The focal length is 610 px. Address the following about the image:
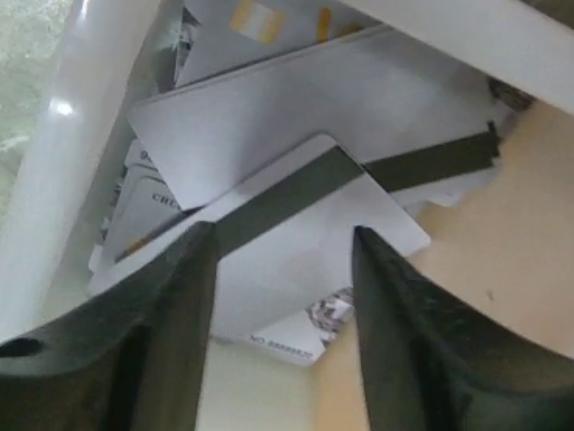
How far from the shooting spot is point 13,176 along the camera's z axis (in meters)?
0.186

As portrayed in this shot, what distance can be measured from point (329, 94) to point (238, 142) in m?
0.024

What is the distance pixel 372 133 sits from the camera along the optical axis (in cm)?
14.7

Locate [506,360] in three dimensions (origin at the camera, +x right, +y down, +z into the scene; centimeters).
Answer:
(2.5, 1.6, 7.0)

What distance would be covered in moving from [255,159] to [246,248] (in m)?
0.027

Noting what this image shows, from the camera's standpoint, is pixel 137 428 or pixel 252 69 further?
pixel 252 69

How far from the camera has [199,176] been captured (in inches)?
5.92

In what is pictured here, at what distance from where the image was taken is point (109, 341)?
0.071m

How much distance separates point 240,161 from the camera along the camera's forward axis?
14.8 centimetres

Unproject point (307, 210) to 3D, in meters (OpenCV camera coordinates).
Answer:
(0.005, -0.001, 0.156)

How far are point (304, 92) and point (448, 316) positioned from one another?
72 mm

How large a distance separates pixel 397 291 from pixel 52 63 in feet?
0.387

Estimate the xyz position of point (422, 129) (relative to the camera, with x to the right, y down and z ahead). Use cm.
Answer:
(3.3, -2.1, 14.7)

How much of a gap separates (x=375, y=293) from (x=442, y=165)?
0.184 ft

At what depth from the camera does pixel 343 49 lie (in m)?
0.137

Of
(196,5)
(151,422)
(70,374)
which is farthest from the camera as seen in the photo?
(196,5)

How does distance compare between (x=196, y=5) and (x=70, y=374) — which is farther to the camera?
(x=196, y=5)

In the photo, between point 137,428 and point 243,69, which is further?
point 243,69

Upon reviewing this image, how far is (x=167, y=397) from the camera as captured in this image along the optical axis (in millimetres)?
89

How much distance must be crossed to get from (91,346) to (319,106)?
8.9 cm

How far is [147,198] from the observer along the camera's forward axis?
154 millimetres

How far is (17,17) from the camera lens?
15.5cm

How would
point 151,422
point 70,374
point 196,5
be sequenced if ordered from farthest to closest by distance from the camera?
point 196,5, point 151,422, point 70,374
